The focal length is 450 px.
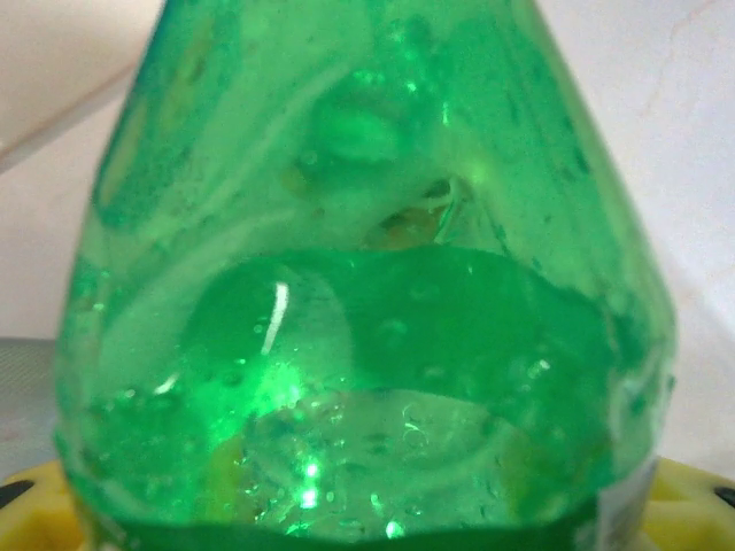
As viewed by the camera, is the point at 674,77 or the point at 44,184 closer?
the point at 674,77

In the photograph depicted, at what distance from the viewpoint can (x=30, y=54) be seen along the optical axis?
44.9 cm

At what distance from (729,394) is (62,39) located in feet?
2.094

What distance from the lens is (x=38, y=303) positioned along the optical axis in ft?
1.592

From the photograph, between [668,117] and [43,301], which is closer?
[668,117]

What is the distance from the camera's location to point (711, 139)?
0.995 feet

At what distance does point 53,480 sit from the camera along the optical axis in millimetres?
64

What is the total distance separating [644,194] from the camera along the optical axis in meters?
0.312

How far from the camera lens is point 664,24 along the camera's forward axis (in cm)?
32.1

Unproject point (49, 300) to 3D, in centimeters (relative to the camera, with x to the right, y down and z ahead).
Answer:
(-34.0, 2.7, 48.1)

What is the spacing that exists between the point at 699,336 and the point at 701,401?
4.1cm

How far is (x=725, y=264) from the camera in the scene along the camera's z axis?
293 mm

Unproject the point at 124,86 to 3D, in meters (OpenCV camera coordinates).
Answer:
(-0.262, -0.206, 0.487)

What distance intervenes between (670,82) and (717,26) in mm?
45

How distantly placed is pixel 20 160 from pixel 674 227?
0.665m

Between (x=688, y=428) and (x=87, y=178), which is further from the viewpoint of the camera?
(x=87, y=178)

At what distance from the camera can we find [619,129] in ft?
1.057
